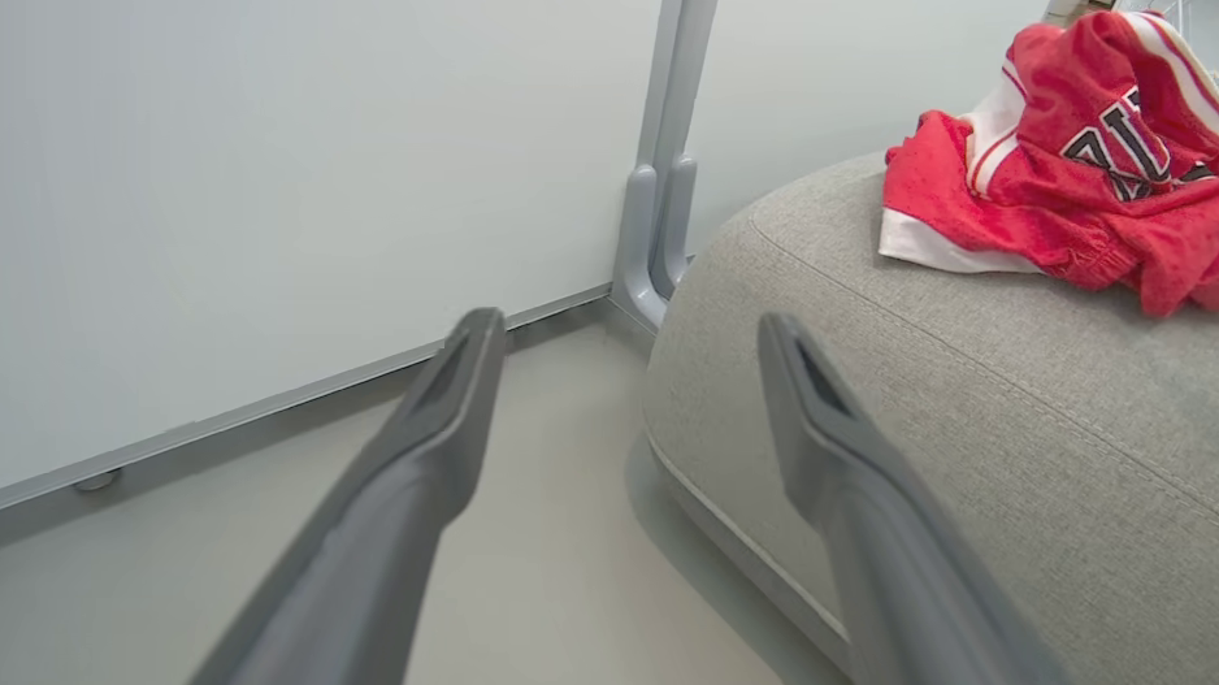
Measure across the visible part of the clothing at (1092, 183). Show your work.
Physical size ~ 14.9 cm
Endpoints: (1071, 283), (1129, 14)
Size in pixels = sqrt((1129 - 1071)**2 + (283 - 14)**2) = 275 px
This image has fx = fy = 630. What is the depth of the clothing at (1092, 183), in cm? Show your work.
Depth = focal length * physical size / size in pixels = 630 * 14.9 / 275 = 34.1 cm
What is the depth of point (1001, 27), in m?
1.14
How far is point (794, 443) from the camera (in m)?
0.09
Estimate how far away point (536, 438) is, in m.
0.68
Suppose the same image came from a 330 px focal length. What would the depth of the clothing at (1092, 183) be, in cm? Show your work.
Depth = focal length * physical size / size in pixels = 330 * 14.9 / 275 = 17.9 cm
